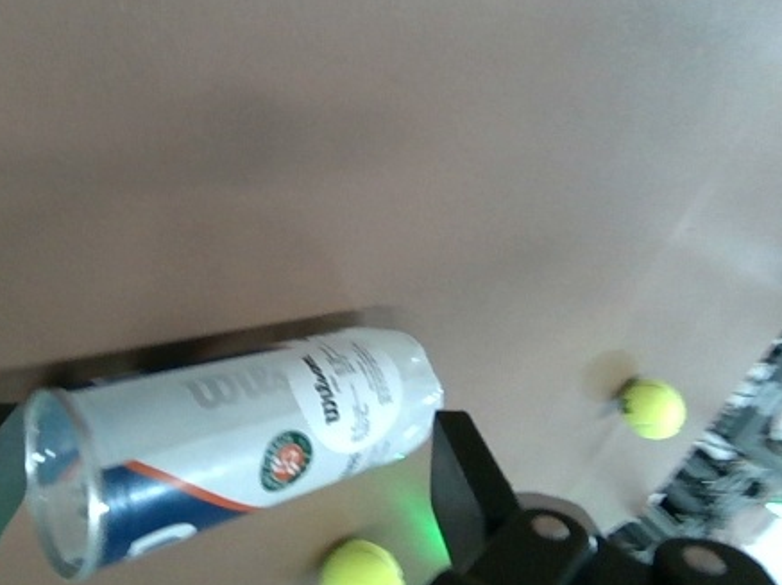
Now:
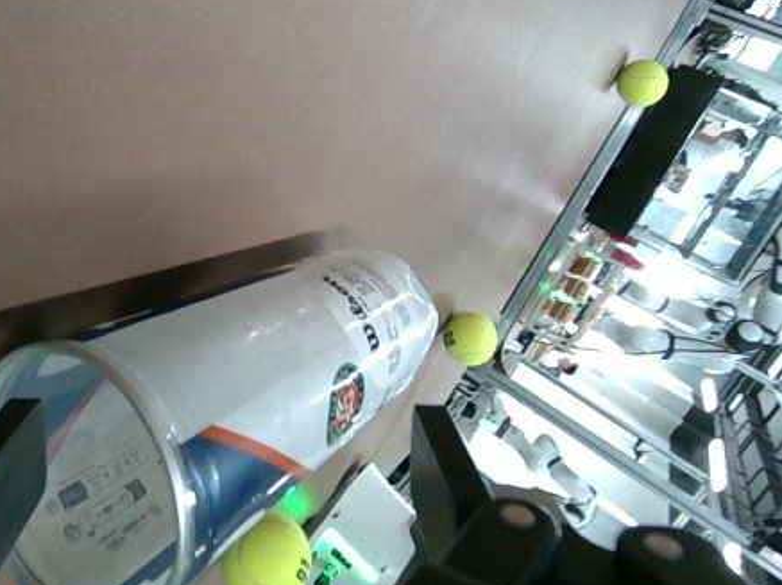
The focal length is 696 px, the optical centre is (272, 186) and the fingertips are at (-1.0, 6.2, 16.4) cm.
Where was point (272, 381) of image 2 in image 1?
[200, 436]
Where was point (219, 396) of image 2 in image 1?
[149, 441]
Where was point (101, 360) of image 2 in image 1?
[70, 406]
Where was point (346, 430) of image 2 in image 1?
[293, 481]
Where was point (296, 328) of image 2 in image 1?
[246, 397]
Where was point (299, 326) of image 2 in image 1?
[250, 396]
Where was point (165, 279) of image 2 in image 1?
[183, 346]
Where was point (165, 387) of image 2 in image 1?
[108, 430]
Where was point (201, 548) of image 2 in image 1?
[115, 545]
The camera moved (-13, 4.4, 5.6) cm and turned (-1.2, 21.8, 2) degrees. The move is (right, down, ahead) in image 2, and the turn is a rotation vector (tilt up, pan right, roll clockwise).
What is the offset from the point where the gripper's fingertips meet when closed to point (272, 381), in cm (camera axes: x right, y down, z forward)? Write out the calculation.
In image 1: (200, 436)
Lens distortion: small
With the camera's turn undone = (200, 436) rotated by (1.2, -21.8, -2) degrees = (-81, 456)
Disparity in x = -81 - 272 = -353 px
Pixels from centre = -81 - 272 = -353 px
Depth = (focal length · move right - pixels from centre · move ahead) / disparity = (696 · (-13) - (-353) · 5.6) / (-353) = (-9048 - (-1976.8)) / (-353) = -7071.2 / (-353) = 20.0 cm
Right of the camera = (x - centre x) · depth / focal length = (272 - 272) · 20.0 / 696 = 0.0 cm
Down from the camera = (y - centre y) · depth / focal length = (381 - 186) · 20.0 / 696 = 5.6 cm
Offset = (right, down, depth) - fingertips = (0.0, 5.6, 20.0) - (-1.0, 6.2, 16.4) = (1.0, -0.6, 3.6) cm
Is that point where the fingertips would close? no
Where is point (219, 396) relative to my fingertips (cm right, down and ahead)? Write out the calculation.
In image 1: (149, 441)
Lens distortion: small
With the camera's turn undone = (149, 441) rotated by (1.2, -21.8, -2) degrees = (-146, 472)
Disparity in x = -146 - 219 = -365 px
Pixels from centre = -146 - 272 = -418 px
Depth = (focal length · move right - pixels from centre · move ahead) / disparity = (696 · (-13) - (-418) · 5.6) / (-365) = (-9048 - (-2340.8)) / (-365) = -6707.2 / (-365) = 18.4 cm
Right of the camera = (x - centre x) · depth / focal length = (219 - 272) · 18.4 / 696 = -1.4 cm
Down from the camera = (y - centre y) · depth / focal length = (396 - 186) · 18.4 / 696 = 5.6 cm
Offset = (right, down, depth) - fingertips = (-1.4, 5.6, 18.4) - (-1.0, 6.2, 16.4) = (-0.4, -0.6, 2.0) cm
Is that point where the fingertips would close? no
